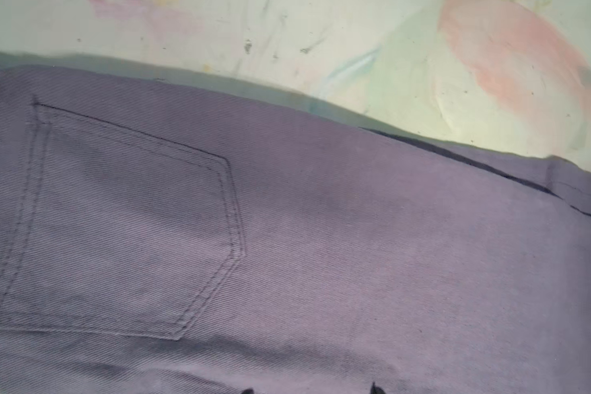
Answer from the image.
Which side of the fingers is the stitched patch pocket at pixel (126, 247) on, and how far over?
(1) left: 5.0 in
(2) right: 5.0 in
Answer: 1
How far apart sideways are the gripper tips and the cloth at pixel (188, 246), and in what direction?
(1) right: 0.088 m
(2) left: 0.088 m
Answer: 2
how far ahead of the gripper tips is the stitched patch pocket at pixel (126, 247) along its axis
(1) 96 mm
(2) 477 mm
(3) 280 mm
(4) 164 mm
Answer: 1
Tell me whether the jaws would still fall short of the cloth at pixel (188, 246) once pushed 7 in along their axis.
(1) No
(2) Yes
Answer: 1
